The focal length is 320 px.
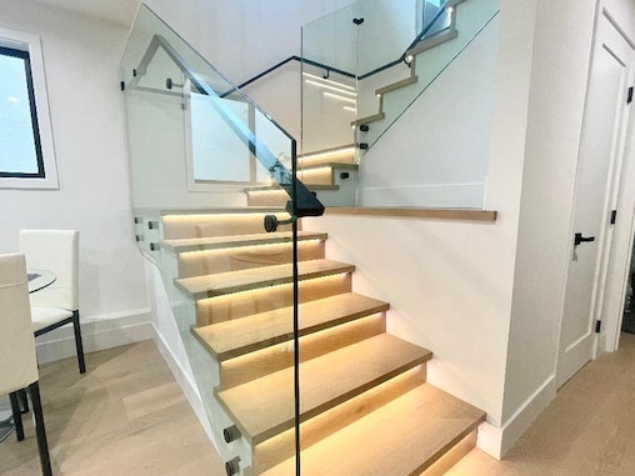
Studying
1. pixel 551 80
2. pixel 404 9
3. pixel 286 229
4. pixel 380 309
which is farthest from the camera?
pixel 404 9

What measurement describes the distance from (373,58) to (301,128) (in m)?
0.91

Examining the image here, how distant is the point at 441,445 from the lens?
132 cm

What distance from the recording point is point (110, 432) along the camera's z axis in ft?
5.58

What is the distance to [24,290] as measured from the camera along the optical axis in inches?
50.3

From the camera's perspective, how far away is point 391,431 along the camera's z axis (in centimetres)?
142

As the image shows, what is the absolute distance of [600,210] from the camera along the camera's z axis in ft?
7.12

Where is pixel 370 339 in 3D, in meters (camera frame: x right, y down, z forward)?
(0.32, 0.61, 1.89)

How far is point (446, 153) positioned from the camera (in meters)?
2.55

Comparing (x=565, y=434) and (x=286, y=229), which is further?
(x=565, y=434)

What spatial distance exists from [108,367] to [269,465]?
1.84 meters

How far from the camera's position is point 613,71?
199cm

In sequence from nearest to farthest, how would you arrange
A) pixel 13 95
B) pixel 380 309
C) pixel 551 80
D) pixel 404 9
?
1. pixel 551 80
2. pixel 380 309
3. pixel 13 95
4. pixel 404 9

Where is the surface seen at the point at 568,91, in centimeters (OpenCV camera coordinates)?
(120, -69, 157)

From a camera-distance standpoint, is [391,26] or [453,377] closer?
[453,377]

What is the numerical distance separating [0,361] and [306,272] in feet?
4.57

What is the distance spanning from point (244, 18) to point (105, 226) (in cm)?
232

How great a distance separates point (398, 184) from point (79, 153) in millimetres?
2601

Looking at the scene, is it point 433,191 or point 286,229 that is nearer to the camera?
point 286,229

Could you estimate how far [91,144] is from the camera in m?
2.59

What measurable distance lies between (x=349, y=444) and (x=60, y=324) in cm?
199

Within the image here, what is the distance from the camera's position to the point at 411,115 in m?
2.79

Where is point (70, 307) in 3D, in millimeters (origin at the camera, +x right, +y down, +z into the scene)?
(-1715, 493, 2228)
